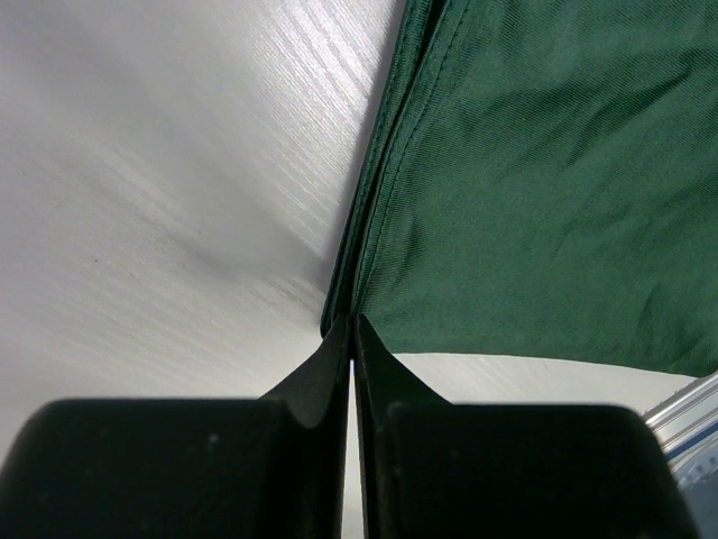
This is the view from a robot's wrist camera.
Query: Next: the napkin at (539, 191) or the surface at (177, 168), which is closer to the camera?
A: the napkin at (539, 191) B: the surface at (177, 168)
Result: B
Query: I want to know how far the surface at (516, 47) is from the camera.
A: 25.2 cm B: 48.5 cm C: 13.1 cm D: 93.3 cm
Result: C
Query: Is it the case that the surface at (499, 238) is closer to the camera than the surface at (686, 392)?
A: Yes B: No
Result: A
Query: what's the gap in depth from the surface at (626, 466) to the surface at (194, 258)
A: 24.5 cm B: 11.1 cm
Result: B
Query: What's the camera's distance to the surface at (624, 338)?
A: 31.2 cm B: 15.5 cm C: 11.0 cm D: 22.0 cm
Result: D
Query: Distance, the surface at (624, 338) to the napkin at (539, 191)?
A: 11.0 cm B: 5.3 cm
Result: A
